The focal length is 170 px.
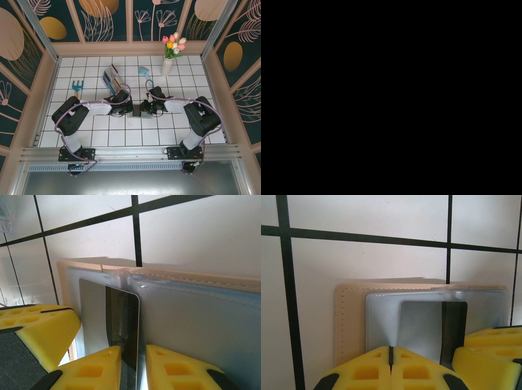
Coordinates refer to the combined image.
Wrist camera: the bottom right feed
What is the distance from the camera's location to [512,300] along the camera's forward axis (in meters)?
0.176

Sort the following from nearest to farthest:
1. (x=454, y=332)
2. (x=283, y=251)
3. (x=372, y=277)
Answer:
(x=283, y=251) < (x=372, y=277) < (x=454, y=332)

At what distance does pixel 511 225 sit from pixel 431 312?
0.127m

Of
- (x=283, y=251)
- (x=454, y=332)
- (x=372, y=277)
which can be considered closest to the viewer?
(x=283, y=251)

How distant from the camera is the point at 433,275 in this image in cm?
11.5

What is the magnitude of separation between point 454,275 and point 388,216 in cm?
6.6

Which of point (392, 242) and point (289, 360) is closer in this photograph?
point (289, 360)

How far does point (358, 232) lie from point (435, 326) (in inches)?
2.99

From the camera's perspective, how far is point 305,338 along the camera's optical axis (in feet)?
0.257

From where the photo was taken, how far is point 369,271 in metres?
0.091

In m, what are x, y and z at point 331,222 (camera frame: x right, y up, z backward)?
(-0.028, 0.033, -0.079)

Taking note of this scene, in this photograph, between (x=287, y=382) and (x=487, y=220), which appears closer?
(x=287, y=382)

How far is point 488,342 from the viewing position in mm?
118

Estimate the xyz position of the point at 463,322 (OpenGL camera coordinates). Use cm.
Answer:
(5.3, -2.2, -12.4)

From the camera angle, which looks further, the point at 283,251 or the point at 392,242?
the point at 392,242

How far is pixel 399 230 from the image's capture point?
0.098 metres

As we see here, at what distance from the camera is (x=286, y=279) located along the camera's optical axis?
2.83 inches

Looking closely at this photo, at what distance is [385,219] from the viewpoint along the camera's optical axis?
0.093 m

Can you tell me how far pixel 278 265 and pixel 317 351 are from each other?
1.72 inches

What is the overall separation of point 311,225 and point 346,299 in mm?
37

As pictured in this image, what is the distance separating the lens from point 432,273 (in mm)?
114

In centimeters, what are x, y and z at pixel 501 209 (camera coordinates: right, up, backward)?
(9.6, 7.3, -14.8)

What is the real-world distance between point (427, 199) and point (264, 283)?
0.101m
